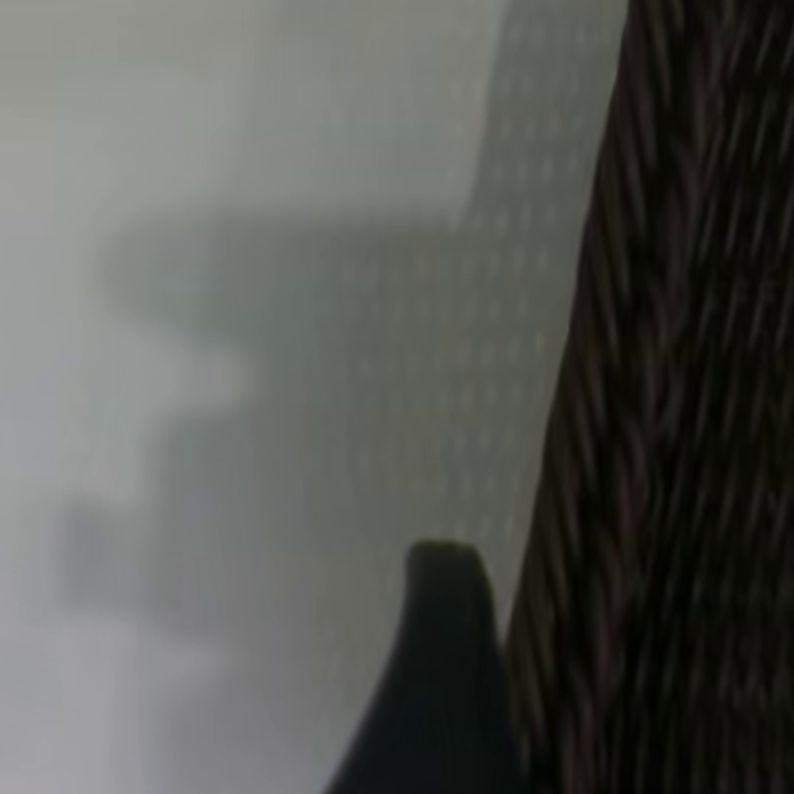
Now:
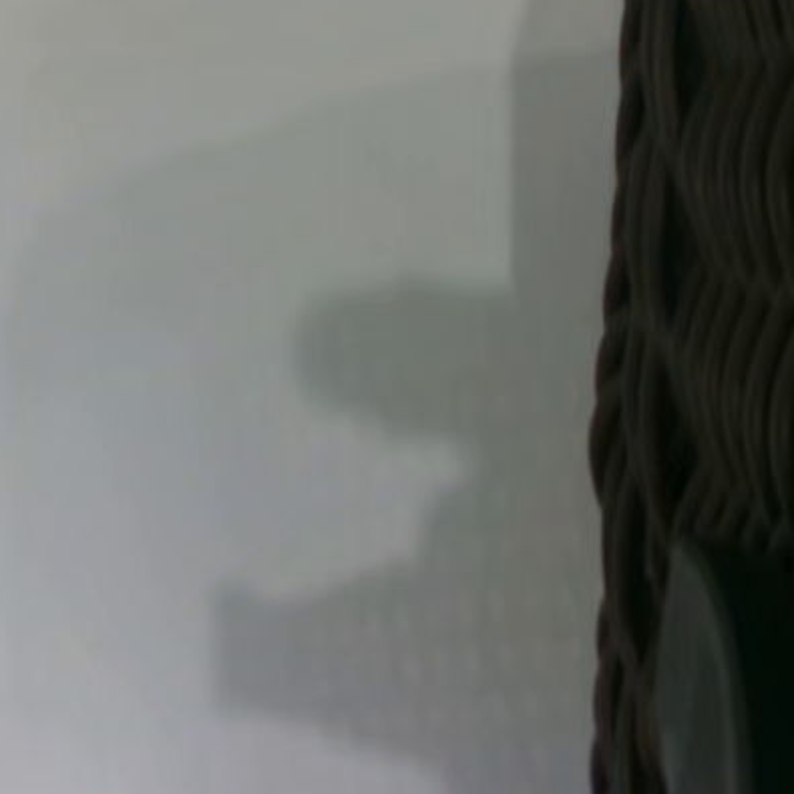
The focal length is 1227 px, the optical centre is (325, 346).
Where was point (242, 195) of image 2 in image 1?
out of view
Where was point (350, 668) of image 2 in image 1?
[260, 167]
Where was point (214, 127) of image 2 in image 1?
out of view
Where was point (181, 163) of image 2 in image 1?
out of view
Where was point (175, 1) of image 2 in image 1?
out of view
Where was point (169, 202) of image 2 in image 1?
out of view
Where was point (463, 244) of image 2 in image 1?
out of view
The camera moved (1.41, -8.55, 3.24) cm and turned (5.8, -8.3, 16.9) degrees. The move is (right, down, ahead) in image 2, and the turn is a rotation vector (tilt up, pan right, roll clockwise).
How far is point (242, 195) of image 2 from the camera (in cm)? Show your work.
Match in image 1: out of view, so can't triangulate
Depth by eye ≈ 28.4 cm
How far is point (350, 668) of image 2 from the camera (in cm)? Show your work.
Match in image 1: (260, 167)
Lens distortion: small
Corrected for the turn = (260, 167) rotated by (-5.8, 8.3, -16.9) degrees = (405, 291)
Parallax in y = 291 - 668 = -377 px
Pixels from centre = 291 - 346 = -55 px
Depth = (focal length * move down - pixels from centre * move ahead) / parallax = (1227 * (-8.55) - (-55) * 3.24) / (-377) = (-10490.85 - (-178.2)) / (-377) = -10312.65 / (-377) = 27.4 cm
